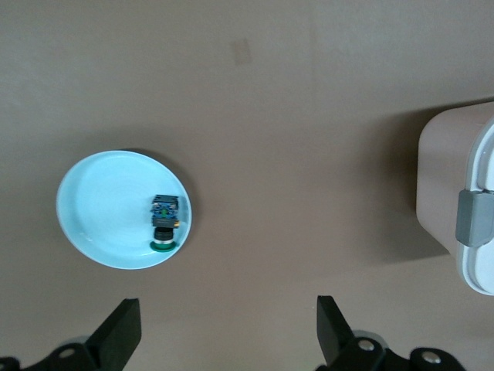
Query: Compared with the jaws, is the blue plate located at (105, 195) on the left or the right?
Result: left
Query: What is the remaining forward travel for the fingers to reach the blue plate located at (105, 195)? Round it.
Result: about 0.27 m
